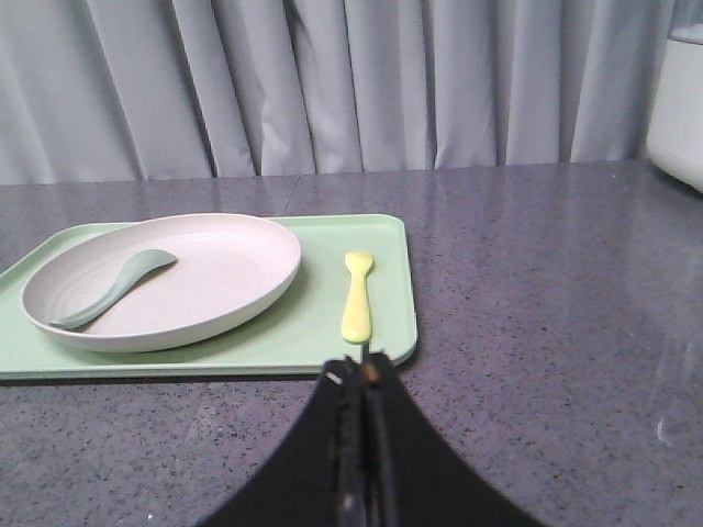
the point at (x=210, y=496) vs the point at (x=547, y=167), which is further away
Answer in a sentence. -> It would be the point at (x=547, y=167).
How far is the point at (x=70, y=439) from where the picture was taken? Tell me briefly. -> 32.4 cm or so.
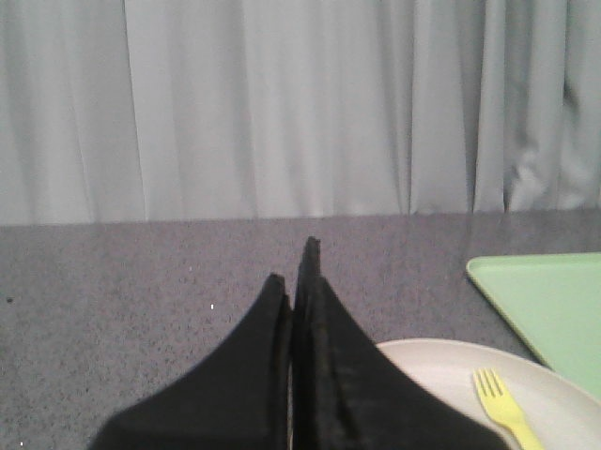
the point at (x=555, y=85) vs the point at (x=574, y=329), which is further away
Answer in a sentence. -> It would be the point at (x=555, y=85).
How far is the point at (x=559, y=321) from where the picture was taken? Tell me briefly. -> 46.8 cm or so.
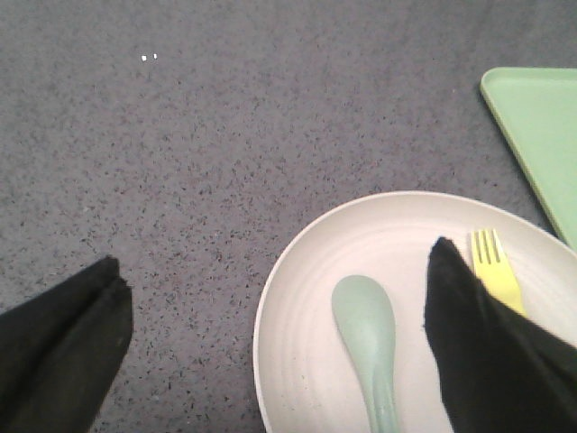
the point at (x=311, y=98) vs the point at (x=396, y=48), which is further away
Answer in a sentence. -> It would be the point at (x=396, y=48).
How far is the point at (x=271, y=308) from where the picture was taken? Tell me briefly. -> 26.2 cm or so.
